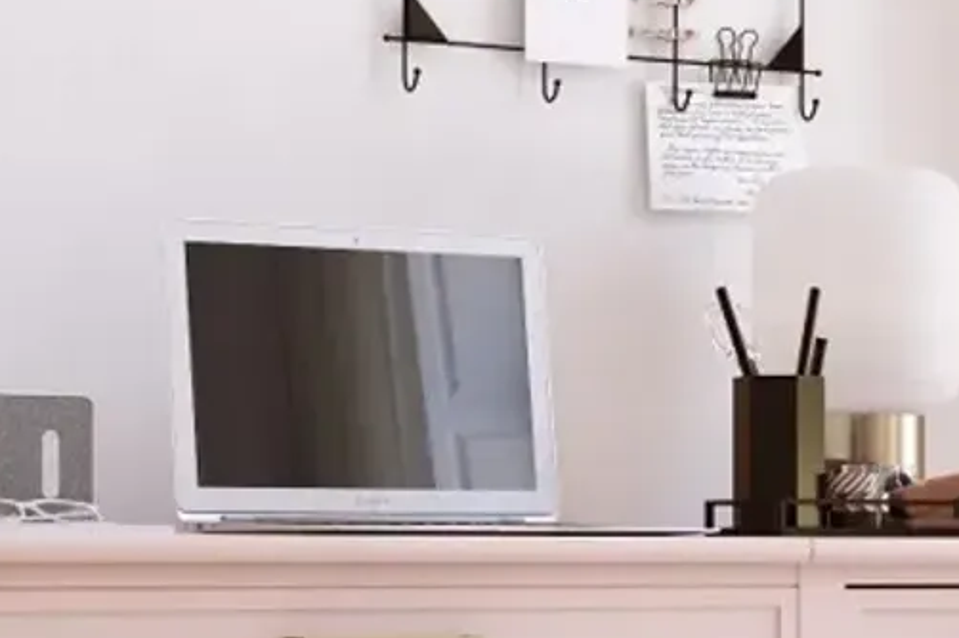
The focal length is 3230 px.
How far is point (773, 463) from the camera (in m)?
2.490
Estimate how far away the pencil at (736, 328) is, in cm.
252.5
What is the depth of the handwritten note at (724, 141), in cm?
286.5
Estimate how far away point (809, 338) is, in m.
2.520
